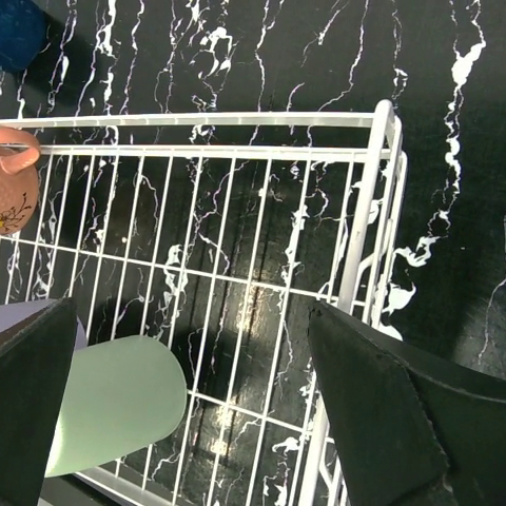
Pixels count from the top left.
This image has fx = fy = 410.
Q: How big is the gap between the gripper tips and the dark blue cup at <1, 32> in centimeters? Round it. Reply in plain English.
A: Estimated at 41 cm.
